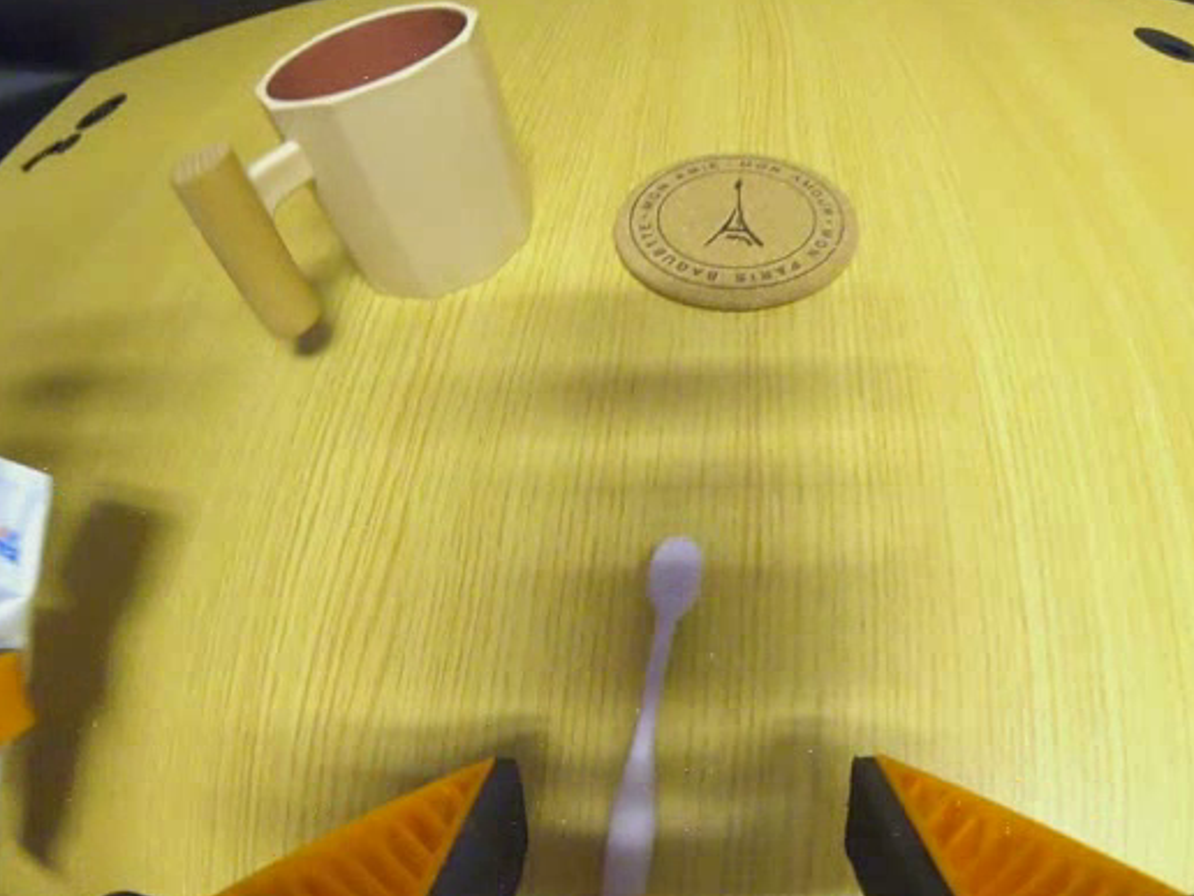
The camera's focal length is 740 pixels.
2 inches: is the round cork coaster wider than that?
Answer: yes
Need depth of the round cork coaster from the camera.
Answer: 10.3 inches
How far away does the toothbrush sit from the point where this was shot?
Answer: 7.8 inches
